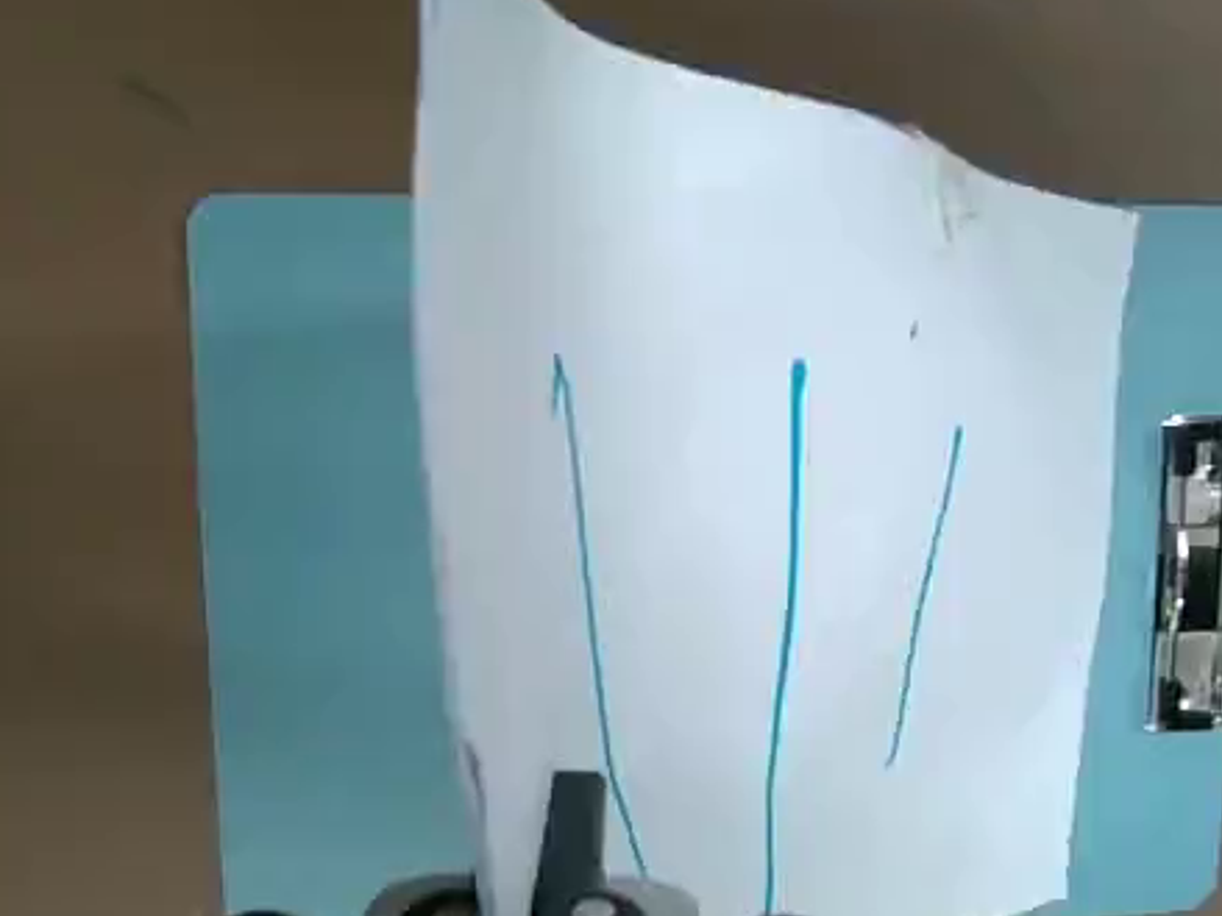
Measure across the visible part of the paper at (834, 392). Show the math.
Real span ~ 19.8 cm
Edge pixels: (422, 397), (1115, 389)
Span in the image = sqrt((1115 - 422)**2 + (397 - 389)**2) = 693 px
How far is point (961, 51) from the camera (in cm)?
29.9
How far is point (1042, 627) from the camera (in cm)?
30.5
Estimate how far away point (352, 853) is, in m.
0.309
